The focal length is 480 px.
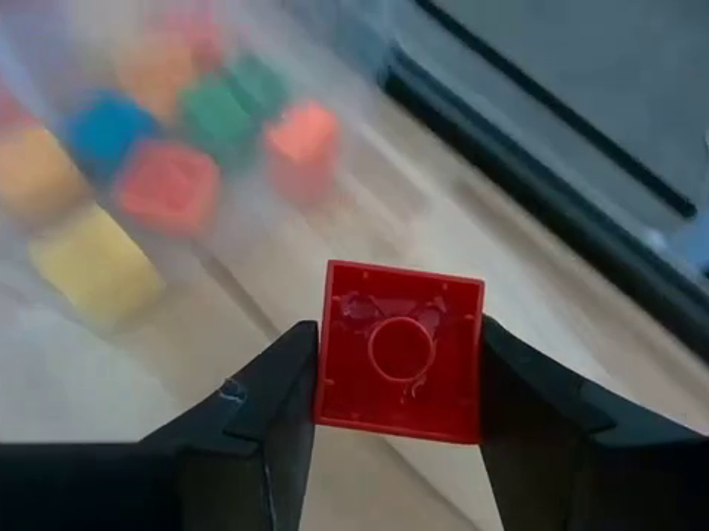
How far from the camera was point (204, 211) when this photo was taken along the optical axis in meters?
0.212

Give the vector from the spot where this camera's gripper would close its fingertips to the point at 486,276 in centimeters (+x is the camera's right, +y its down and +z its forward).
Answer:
(5.4, -1.2, 12.5)

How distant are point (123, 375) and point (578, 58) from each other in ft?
5.799

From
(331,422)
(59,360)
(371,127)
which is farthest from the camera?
(371,127)

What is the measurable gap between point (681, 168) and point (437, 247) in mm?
1521

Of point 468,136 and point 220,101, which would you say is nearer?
point 220,101

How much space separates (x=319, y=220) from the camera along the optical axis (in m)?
0.236

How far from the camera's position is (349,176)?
0.250 metres

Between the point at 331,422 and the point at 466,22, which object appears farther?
the point at 466,22

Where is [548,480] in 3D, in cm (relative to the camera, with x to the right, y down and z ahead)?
(2.8, 3.1, 6.9)

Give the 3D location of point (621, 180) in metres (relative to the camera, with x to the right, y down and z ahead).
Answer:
(0.757, -0.241, 1.356)

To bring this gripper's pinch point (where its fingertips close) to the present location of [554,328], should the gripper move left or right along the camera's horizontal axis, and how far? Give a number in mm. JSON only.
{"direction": "right", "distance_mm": 84}

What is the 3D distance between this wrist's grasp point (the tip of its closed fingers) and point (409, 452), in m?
0.104

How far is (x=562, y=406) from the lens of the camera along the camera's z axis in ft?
0.219

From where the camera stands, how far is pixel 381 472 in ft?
0.623

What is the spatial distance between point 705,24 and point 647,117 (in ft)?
2.094

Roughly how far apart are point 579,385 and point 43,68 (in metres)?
0.302

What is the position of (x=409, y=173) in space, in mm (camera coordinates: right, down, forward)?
(29, -49, 255)

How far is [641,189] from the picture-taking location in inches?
53.25

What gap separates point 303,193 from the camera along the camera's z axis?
24.0 centimetres

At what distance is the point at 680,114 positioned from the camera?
4.983 feet

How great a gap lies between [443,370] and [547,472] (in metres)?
0.029

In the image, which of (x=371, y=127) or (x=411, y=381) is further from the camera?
(x=371, y=127)

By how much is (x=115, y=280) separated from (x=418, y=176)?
154 millimetres

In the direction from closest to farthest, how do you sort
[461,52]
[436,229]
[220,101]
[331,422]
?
1. [331,422]
2. [220,101]
3. [436,229]
4. [461,52]

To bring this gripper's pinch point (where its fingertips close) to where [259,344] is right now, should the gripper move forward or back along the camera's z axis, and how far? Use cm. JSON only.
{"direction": "forward", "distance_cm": 9.7}

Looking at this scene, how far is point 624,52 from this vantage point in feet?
5.319
